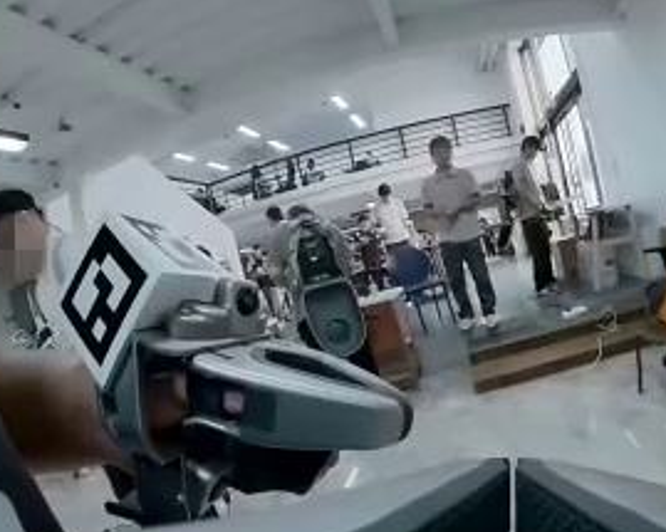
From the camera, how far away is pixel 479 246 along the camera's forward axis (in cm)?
283.1

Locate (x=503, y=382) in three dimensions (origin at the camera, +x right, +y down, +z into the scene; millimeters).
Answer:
(1064, 785, 2230)

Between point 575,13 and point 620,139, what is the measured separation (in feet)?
4.32

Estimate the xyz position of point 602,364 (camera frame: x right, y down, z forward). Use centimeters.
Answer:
(166.3, 66.4, 191.8)

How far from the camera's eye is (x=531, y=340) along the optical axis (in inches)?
95.73

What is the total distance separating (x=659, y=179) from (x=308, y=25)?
3.07 meters

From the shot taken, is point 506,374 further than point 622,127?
No

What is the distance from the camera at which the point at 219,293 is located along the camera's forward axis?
0.25 meters

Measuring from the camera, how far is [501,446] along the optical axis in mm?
1626

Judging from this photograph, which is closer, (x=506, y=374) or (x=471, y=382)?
(x=506, y=374)

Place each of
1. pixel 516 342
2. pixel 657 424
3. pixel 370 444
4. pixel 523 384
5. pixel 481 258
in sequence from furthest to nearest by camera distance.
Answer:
1. pixel 481 258
2. pixel 516 342
3. pixel 523 384
4. pixel 657 424
5. pixel 370 444

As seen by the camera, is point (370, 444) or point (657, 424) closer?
point (370, 444)

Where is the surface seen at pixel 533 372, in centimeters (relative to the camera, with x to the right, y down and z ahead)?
(126.0, 72.3, 216.7)

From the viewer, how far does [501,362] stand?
2.41 meters

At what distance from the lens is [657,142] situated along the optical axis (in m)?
2.14

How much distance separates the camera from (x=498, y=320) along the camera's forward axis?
300.2cm

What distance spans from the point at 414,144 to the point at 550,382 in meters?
3.40

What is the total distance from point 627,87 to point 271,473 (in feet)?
12.31

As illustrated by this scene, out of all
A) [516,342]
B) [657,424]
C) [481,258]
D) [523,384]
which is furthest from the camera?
[481,258]

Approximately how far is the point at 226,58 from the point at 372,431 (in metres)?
3.40

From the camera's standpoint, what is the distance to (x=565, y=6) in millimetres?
2335

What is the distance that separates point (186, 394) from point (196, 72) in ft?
11.39

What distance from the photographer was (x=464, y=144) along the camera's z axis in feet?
14.31
